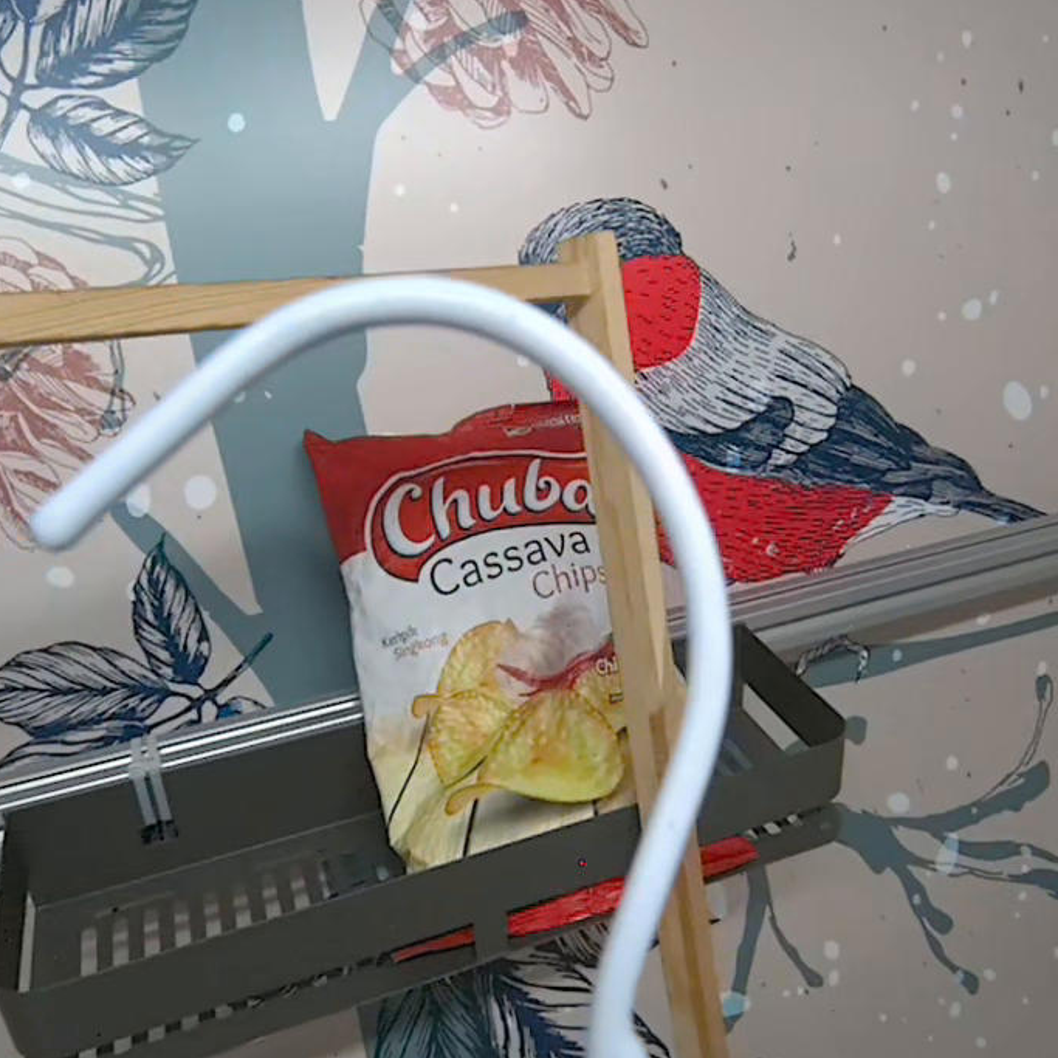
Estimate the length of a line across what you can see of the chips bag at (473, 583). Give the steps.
Actual span: about 21.3 cm
Opposite edges: (442, 432), (526, 835)
Span in pixels = sqrt((526 - 442)^2 + (835 - 432)^2) = 412 px
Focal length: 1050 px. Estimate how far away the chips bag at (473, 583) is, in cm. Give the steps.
Depth = focal length * actual span / span in pixels = 1050 * 21.3 / 412 = 54.3 cm
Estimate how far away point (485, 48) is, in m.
0.593
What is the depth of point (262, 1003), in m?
0.439
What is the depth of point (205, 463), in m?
0.575
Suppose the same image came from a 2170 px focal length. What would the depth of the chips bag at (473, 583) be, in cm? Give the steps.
Depth = focal length * actual span / span in pixels = 2170 * 21.3 / 412 = 112.2 cm
